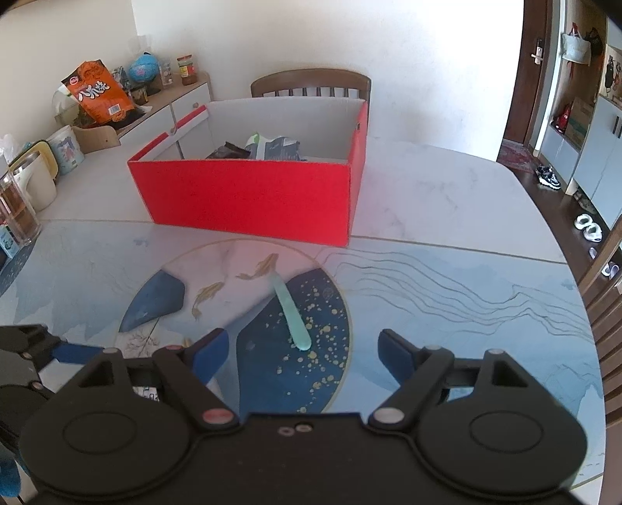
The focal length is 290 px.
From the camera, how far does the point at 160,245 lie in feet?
1.158

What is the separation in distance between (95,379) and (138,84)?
1386mm

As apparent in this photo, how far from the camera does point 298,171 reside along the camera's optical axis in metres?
0.261

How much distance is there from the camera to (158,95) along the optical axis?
95.4 cm

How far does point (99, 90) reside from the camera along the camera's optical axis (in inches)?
21.75

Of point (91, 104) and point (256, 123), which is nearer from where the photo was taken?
point (256, 123)

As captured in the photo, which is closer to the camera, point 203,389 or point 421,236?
point 203,389

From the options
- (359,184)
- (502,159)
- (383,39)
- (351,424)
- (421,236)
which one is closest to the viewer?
(351,424)

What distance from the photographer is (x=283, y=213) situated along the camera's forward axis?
1.014 feet

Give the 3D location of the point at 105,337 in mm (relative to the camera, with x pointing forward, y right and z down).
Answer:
(260, -223, 81)

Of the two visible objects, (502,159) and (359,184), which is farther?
(502,159)

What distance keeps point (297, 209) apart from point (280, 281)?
0.255 ft

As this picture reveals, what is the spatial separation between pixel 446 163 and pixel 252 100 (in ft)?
1.161

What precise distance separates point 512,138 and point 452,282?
3.034m

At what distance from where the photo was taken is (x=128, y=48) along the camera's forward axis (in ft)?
2.779

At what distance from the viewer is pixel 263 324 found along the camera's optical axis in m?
0.268

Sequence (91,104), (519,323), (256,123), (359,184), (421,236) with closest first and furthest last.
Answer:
(519,323) < (421,236) < (359,184) < (256,123) < (91,104)

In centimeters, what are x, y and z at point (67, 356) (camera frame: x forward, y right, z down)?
(17.0, -19.6, 7.5)

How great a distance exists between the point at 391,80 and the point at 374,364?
1094 millimetres

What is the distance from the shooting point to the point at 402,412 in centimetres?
5.7

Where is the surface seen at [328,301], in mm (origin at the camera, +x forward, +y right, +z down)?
(282, 23, 36)

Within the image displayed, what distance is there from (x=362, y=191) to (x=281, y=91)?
0.835 m

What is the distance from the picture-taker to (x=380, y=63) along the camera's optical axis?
0.883 m
